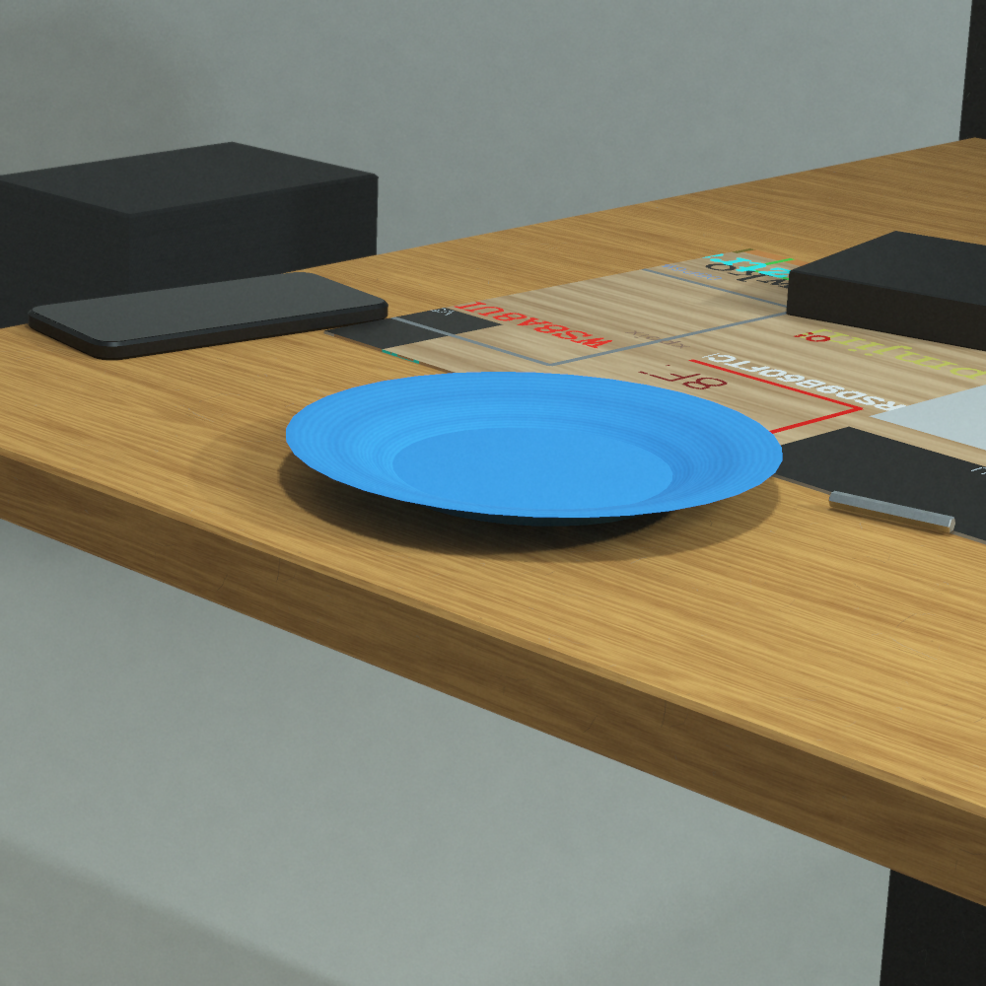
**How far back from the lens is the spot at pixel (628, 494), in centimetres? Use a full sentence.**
In this image, the depth of the spot at pixel (628, 494) is roughly 95.0 cm.

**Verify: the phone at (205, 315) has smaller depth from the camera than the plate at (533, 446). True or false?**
False

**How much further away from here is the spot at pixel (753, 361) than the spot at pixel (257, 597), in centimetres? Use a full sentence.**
The additional distance from the camera to the spot at pixel (753, 361), beyond the spot at pixel (257, 597), is 24.5 cm.

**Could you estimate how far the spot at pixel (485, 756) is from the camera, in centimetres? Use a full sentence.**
The camera depth at the spot at pixel (485, 756) is 276.9 cm.

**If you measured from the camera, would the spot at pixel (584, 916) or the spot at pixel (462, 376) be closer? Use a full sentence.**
Out of the spot at pixel (584, 916) and the spot at pixel (462, 376), closest to the camera is the spot at pixel (462, 376).

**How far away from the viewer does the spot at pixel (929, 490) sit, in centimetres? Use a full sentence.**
In camera coordinates, the spot at pixel (929, 490) has a depth of 98.1 cm.

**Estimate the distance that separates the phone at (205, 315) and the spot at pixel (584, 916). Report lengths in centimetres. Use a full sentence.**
Going straight from the phone at (205, 315) to the spot at pixel (584, 916) covers 137.0 cm.

